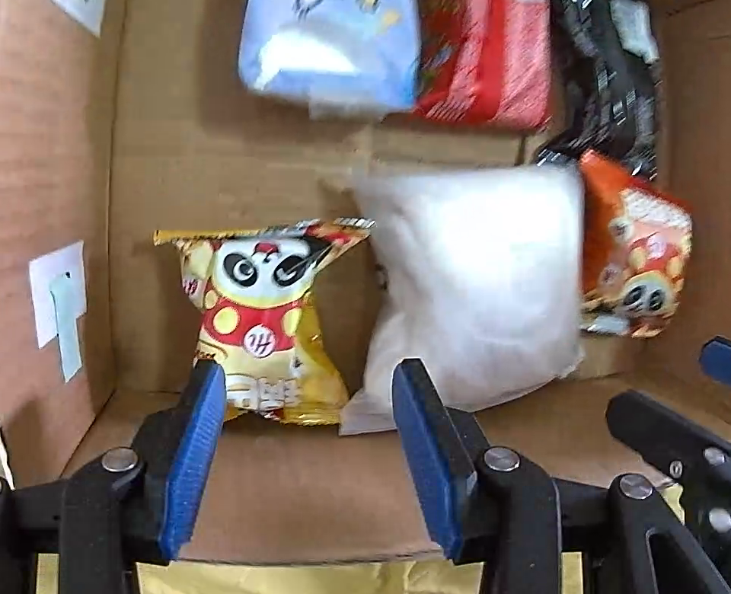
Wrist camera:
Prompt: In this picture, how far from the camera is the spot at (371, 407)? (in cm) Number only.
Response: 17.1

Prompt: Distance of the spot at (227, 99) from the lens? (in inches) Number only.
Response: 6.4

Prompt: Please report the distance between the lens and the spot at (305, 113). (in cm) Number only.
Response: 17.1

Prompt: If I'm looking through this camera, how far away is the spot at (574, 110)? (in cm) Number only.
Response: 18.3

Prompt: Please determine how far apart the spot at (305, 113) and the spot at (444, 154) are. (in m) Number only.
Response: 0.060

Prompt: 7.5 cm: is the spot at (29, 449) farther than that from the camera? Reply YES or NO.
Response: YES

